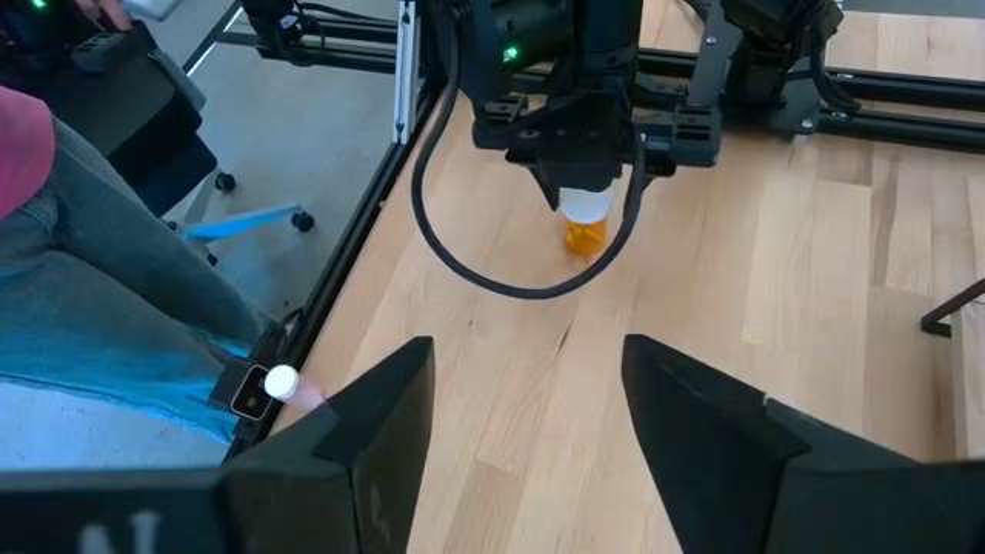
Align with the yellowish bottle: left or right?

right

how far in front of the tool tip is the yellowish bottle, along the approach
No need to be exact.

32 centimeters

